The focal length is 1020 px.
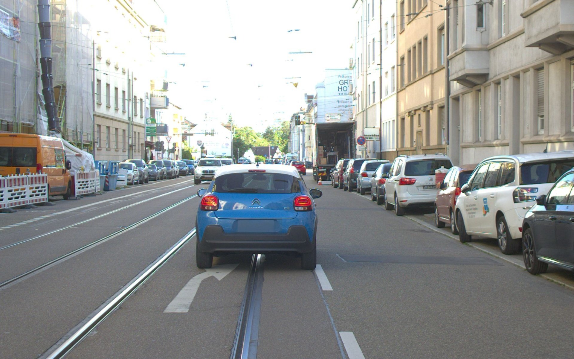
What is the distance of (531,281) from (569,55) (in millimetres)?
13761

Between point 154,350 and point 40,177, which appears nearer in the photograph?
point 154,350

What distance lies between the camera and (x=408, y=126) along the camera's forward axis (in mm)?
61057

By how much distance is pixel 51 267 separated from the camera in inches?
586

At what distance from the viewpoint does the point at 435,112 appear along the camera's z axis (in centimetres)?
5017

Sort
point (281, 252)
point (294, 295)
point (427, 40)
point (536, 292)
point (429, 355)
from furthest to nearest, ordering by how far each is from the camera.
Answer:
1. point (427, 40)
2. point (281, 252)
3. point (536, 292)
4. point (294, 295)
5. point (429, 355)

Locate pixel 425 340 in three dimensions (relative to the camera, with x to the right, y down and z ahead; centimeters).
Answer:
(124, 144, 901)

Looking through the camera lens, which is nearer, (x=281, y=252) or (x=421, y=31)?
(x=281, y=252)

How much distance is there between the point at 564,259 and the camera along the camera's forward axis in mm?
12833

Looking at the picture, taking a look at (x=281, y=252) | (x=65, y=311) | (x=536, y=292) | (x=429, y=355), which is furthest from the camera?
(x=281, y=252)

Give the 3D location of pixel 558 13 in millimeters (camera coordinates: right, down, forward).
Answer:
(6598, -3880, 24682)

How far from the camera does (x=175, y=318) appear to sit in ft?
32.7

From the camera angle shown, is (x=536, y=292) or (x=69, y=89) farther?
(x=69, y=89)

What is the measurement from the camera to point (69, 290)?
12.0 m

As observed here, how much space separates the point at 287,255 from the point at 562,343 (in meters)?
5.13

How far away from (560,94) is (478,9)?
852cm

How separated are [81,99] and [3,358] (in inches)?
1870

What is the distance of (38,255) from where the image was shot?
54.6 ft

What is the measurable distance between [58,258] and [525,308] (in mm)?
7944

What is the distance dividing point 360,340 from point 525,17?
24320 millimetres

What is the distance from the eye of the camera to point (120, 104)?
79.0 meters

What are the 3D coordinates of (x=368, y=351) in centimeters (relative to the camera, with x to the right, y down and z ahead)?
(68, 143, 835)

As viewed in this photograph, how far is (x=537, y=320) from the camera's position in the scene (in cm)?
1035
